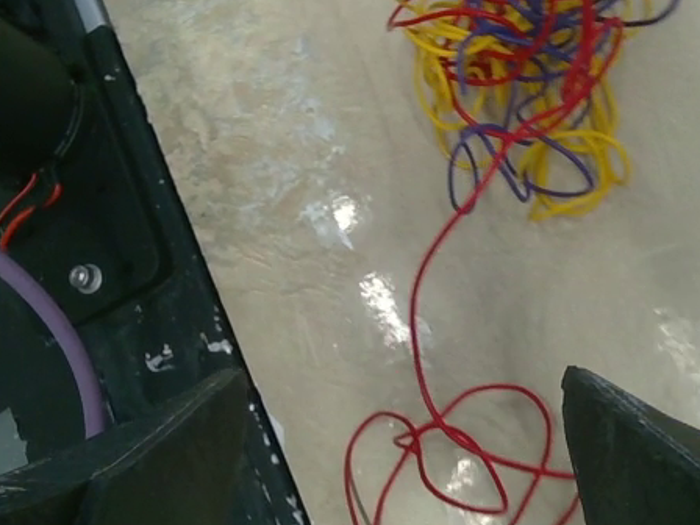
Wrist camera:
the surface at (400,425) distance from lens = 235 millimeters.
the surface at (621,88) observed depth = 229 millimeters.
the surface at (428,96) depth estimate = 254 millimeters.
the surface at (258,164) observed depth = 275 millimeters.
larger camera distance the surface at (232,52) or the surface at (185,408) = The surface at (232,52).
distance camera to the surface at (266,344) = 260 millimeters.
